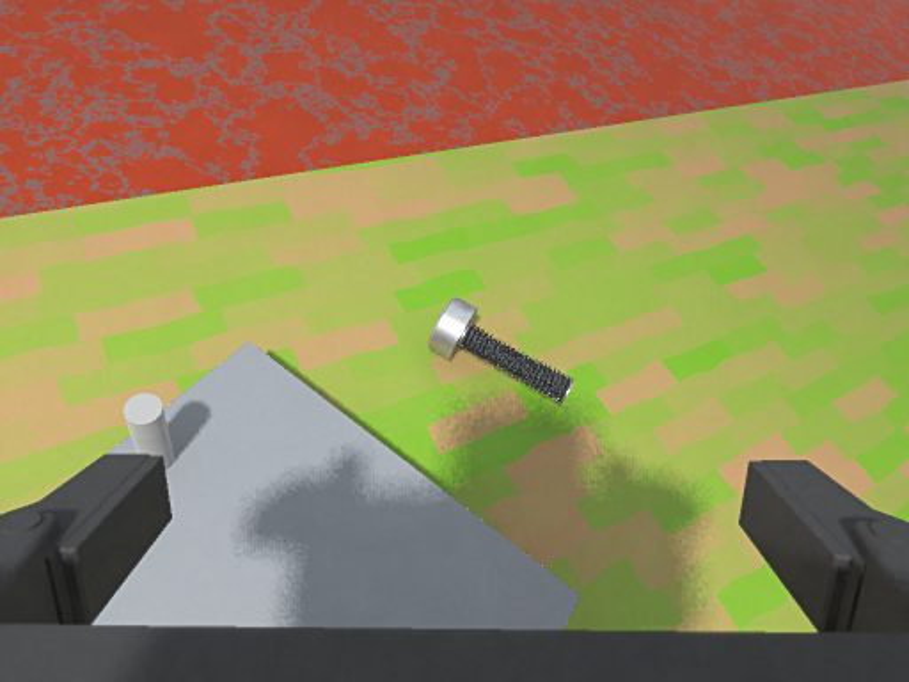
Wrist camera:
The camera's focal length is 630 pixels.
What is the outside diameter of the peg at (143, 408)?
about 1.4 cm
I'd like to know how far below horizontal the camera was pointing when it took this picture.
about 51 deg
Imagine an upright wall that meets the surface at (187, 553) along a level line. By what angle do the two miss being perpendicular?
about 0 deg
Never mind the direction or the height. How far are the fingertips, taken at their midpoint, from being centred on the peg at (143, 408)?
about 12.5 cm
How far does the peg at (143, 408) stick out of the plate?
about 4.8 cm
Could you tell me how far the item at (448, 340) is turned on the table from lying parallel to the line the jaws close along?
about 26 deg
